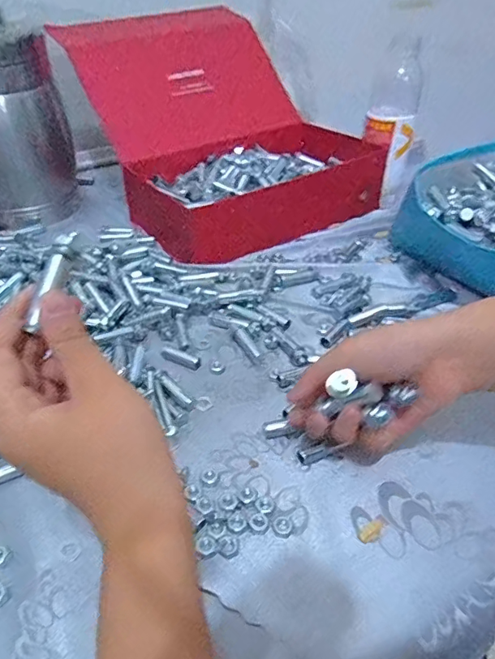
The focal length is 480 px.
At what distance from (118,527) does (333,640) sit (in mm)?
149

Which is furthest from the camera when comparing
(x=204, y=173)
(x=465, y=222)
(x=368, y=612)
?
(x=204, y=173)

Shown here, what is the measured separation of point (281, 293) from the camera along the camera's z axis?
0.53m

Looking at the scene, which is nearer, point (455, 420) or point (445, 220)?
point (455, 420)

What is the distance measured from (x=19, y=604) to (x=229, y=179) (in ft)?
1.74

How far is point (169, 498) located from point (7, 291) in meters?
0.35

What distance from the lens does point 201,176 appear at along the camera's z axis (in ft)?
2.18

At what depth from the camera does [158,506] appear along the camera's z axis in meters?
0.20

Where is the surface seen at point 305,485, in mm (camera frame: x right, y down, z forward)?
(41, 112, 333)

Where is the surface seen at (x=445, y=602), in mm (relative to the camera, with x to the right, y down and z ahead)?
(115, 160, 271)

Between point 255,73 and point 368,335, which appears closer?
point 368,335

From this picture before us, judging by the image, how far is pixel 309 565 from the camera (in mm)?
284

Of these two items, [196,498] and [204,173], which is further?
[204,173]

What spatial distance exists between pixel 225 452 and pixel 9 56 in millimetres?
538

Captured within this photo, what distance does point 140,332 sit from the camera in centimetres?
45.9

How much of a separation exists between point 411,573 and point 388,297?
29.8cm

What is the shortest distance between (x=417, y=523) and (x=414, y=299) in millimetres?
255

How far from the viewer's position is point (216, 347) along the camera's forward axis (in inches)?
18.05

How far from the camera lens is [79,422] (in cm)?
20.2

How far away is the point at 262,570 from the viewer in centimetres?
28.0

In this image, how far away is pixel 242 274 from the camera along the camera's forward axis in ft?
1.84

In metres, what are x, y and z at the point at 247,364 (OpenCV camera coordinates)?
(0.000, 0.033, 0.437)

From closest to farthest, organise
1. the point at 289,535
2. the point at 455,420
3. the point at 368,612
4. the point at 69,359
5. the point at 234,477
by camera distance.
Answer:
the point at 69,359 → the point at 368,612 → the point at 289,535 → the point at 234,477 → the point at 455,420
